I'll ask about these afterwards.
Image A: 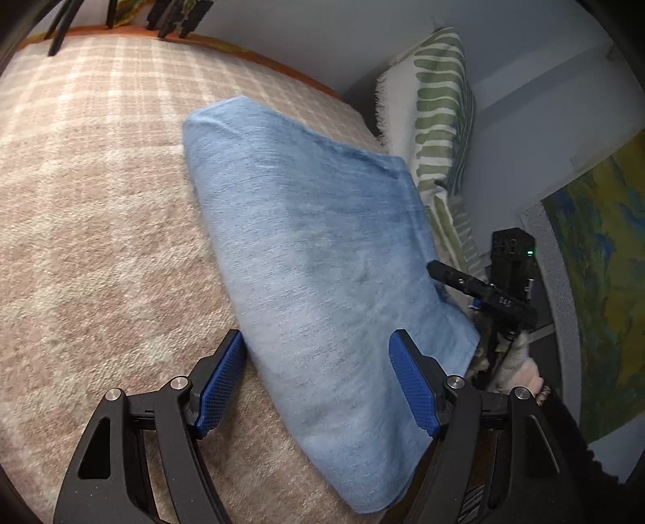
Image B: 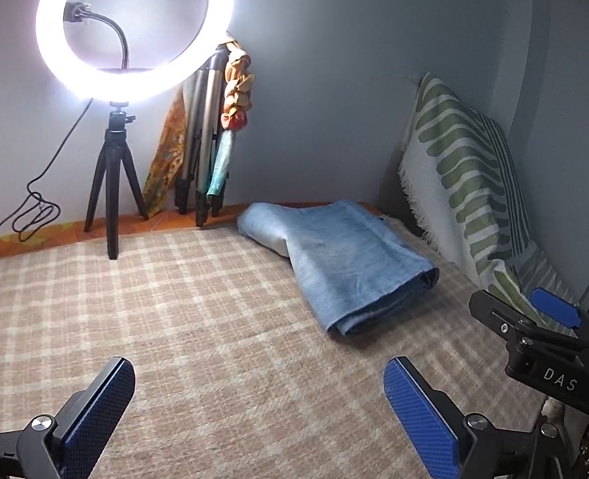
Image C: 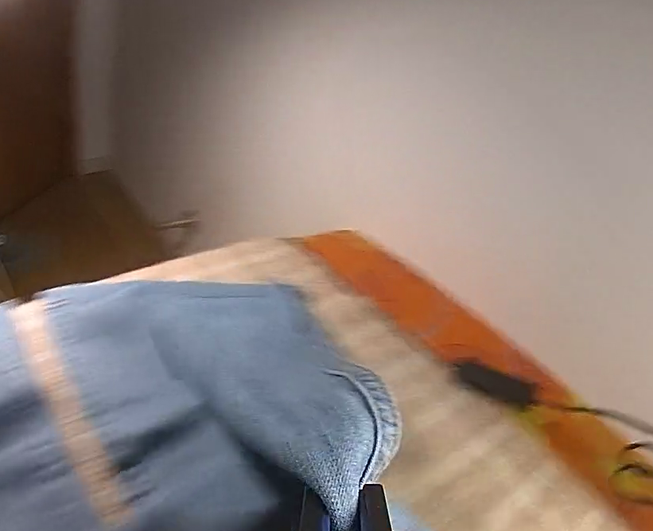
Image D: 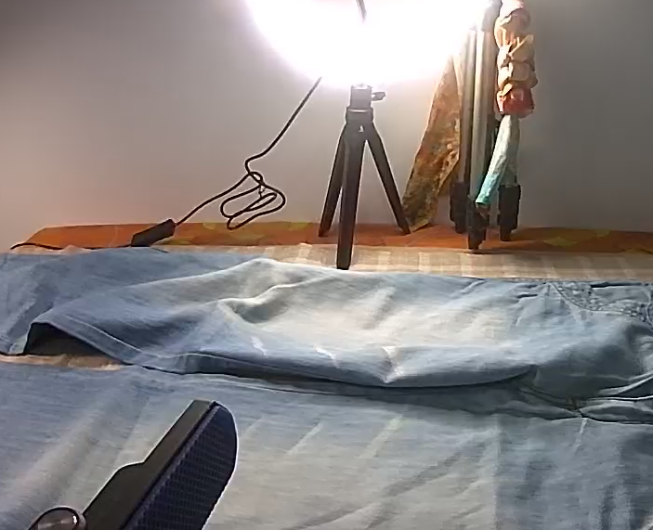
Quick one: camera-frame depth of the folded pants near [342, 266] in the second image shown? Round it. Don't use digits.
thirty-nine centimetres
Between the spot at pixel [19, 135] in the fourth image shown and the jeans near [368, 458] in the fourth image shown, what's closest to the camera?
the jeans near [368, 458] in the fourth image shown
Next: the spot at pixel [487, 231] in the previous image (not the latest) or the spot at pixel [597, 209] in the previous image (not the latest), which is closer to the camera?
the spot at pixel [597, 209] in the previous image (not the latest)
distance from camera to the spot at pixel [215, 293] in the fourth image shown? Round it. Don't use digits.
fifty-nine centimetres
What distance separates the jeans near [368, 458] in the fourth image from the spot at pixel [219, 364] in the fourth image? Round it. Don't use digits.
sixteen centimetres
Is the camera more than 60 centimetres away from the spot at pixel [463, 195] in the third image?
no
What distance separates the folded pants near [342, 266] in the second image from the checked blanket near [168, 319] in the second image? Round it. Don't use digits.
twenty-three centimetres
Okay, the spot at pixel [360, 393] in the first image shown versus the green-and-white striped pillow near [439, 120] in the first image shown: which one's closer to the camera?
the spot at pixel [360, 393] in the first image shown
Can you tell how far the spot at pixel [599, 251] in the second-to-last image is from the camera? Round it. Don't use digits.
thirty-seven centimetres
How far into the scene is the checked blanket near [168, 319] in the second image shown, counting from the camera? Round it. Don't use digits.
twenty-eight centimetres
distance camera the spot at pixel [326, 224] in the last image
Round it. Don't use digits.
seventy-three centimetres
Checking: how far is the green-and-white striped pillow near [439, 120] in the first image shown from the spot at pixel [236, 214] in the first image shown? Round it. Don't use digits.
fifty-eight centimetres
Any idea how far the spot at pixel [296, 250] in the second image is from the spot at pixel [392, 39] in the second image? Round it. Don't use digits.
fifty centimetres
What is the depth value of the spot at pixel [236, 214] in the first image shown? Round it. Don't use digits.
eleven centimetres
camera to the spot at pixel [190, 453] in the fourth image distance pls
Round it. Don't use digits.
ten centimetres
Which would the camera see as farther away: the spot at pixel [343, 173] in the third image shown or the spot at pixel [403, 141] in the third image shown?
the spot at pixel [343, 173] in the third image shown
